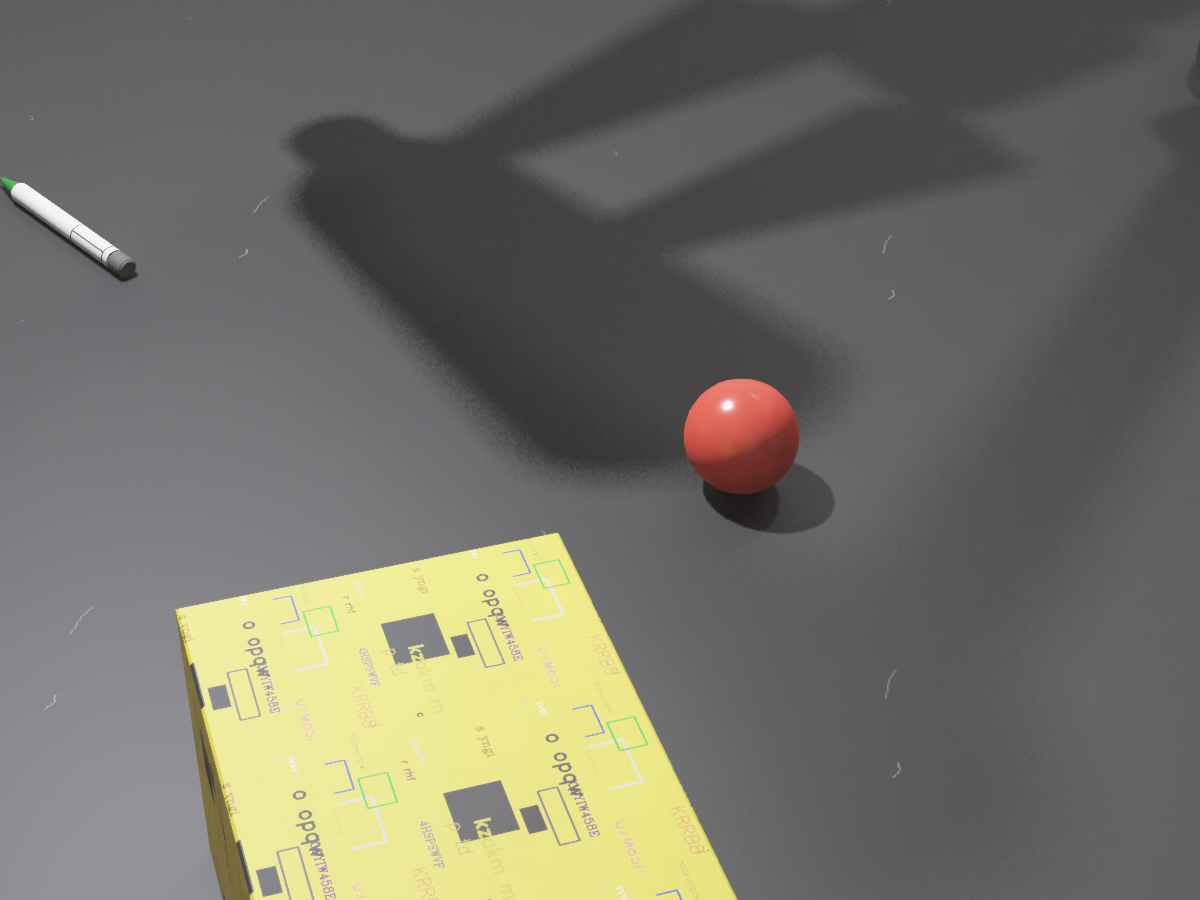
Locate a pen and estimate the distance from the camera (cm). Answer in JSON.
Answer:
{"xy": [71, 228], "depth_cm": 94.0}

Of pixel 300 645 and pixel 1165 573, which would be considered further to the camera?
pixel 1165 573

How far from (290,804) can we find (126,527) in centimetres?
26.6

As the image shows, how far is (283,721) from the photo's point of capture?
57.5 centimetres

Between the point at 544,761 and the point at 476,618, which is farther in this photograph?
the point at 476,618

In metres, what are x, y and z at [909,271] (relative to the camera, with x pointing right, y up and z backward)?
(0.133, 0.077, -0.936)

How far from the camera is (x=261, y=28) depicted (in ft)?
3.642

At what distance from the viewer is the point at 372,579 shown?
62.1 centimetres

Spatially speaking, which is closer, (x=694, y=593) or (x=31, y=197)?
(x=694, y=593)

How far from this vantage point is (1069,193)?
38.94 inches

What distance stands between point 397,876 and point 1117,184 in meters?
0.590

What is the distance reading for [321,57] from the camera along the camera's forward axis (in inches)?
42.75

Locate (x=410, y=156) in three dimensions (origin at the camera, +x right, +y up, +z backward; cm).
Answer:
(-8.8, 13.6, -100.9)

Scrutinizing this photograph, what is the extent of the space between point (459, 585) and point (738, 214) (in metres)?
0.394

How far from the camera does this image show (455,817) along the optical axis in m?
0.549

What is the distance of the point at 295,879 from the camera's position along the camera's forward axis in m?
0.532

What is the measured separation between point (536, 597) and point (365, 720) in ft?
0.218

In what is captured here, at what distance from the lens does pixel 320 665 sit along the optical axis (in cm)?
59.2
